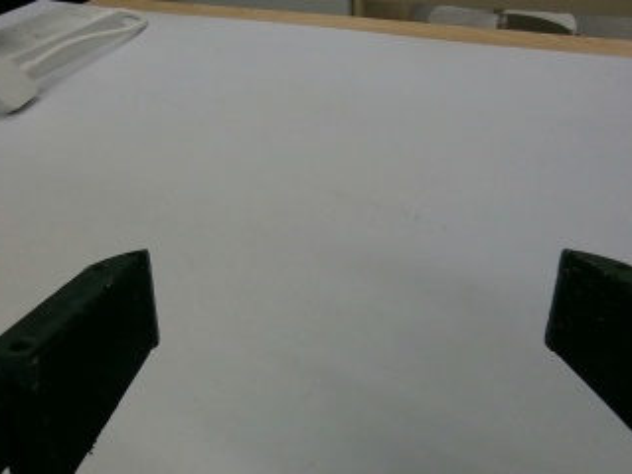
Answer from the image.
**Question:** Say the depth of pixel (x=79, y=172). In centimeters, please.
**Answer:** 28.0 cm

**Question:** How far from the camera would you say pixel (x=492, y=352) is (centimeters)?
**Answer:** 16.8 cm

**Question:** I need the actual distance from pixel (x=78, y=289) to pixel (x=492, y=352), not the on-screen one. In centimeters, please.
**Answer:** 15.0 cm

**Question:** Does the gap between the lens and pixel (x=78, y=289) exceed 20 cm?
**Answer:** No

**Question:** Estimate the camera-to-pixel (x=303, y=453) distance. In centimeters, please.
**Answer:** 14.7 cm

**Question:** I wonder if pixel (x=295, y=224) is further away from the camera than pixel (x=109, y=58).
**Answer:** No

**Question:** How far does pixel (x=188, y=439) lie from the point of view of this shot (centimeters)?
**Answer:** 15.3 cm

